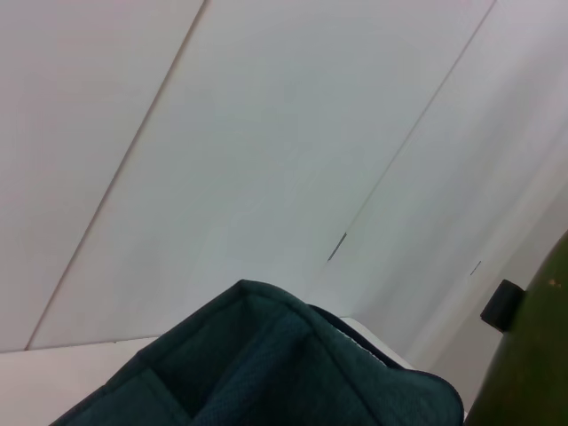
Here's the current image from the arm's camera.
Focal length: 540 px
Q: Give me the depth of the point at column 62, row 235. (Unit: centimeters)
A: 37 cm.
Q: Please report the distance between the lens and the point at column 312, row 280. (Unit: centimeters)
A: 71 cm.
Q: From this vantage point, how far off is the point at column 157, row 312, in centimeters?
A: 50 cm.
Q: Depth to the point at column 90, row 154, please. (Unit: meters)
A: 0.35 m.
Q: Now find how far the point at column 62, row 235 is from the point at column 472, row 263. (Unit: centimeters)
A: 112 cm.
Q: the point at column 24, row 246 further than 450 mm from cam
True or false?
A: False.
